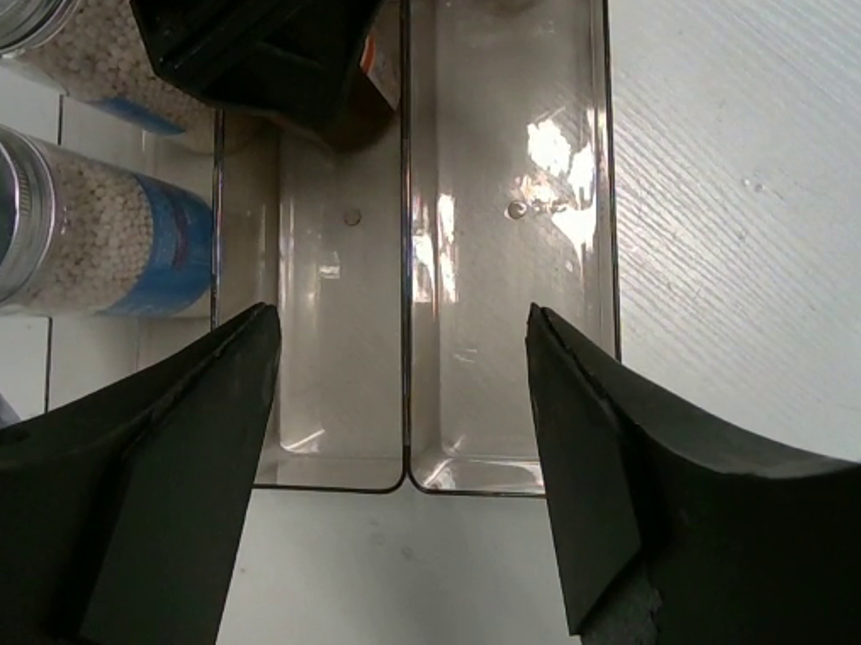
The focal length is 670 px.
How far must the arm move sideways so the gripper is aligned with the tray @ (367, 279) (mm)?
24 mm to the left.
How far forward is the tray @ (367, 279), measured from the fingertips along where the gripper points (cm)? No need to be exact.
11 cm.
